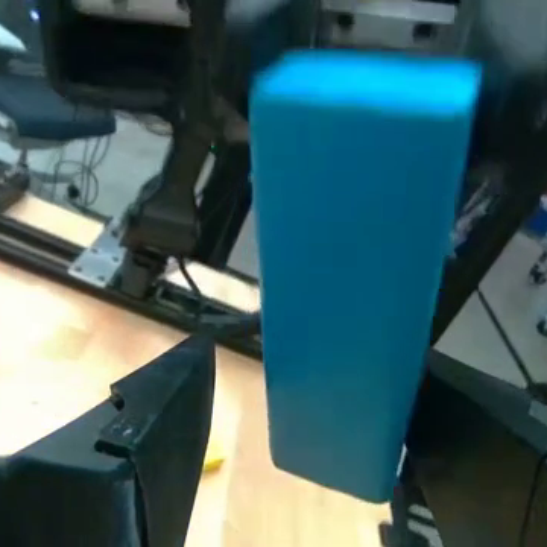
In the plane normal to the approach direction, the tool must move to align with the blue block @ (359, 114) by 0 millimeters to the right and 54 millimeters up.
